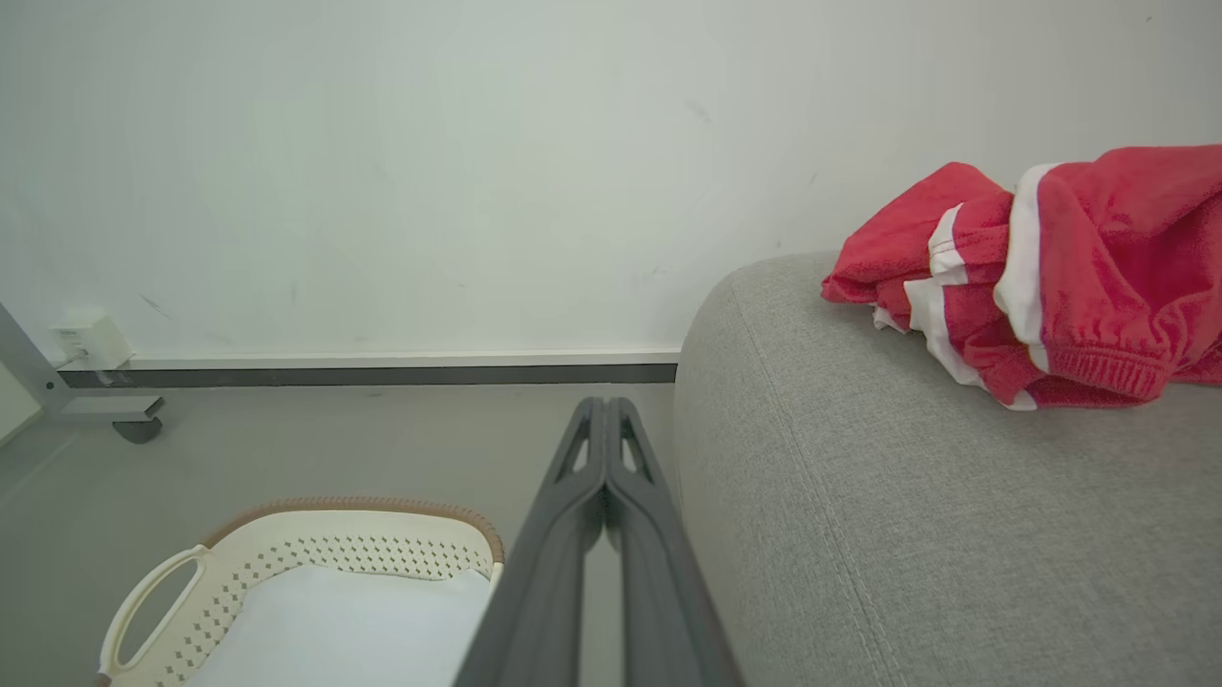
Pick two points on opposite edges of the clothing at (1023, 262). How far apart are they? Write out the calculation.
Actual span: about 11.7 cm
Edge pixels: (1021, 179), (1028, 408)
Span in pixels = sqrt((1028 - 1021)^2 + (408 - 179)^2) = 229 px
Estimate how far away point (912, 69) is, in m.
0.54
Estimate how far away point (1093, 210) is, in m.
0.21
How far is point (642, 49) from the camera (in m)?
0.54
